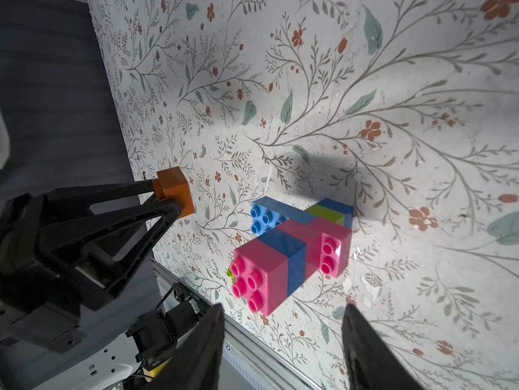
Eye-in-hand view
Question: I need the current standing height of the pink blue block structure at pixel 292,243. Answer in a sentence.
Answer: As it sits, the pink blue block structure at pixel 292,243 is 0.117 m tall.

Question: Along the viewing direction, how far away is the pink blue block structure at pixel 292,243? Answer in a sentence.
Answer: From where the picture was taken, the pink blue block structure at pixel 292,243 is about 0.148 m away.

